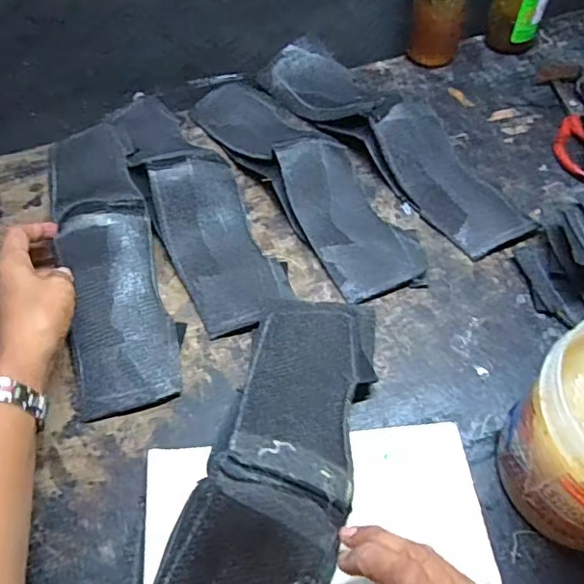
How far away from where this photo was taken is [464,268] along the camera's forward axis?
1.662ft

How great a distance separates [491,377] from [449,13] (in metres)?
0.432

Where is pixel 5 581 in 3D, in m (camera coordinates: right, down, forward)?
(-0.151, 0.153, 0.288)

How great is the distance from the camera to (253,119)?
62.2 centimetres

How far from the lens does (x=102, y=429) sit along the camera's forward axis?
1.383ft

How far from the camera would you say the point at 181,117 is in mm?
623

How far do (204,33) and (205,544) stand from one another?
1.749 ft

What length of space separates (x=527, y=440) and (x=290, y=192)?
0.299m

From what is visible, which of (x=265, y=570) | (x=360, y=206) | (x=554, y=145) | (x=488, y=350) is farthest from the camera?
(x=554, y=145)

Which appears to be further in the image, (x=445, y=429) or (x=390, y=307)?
(x=390, y=307)

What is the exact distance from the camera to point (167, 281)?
1.640ft

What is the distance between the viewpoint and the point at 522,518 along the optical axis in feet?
1.242

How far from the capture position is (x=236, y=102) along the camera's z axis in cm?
64.0

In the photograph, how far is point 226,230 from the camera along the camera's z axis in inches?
20.62

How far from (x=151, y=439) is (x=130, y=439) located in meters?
0.016

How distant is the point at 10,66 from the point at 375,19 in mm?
432

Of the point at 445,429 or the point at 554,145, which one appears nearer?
the point at 445,429

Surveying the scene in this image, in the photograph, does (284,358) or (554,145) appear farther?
(554,145)

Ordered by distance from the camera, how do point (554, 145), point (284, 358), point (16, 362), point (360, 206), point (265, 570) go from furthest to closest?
1. point (554, 145)
2. point (360, 206)
3. point (284, 358)
4. point (16, 362)
5. point (265, 570)

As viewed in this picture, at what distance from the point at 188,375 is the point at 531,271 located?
1.039ft

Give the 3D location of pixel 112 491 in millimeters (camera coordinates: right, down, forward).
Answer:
(-130, 144, 394)

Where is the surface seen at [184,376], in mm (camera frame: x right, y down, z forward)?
(-88, 69, 446)

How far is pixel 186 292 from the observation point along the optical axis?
0.492 m
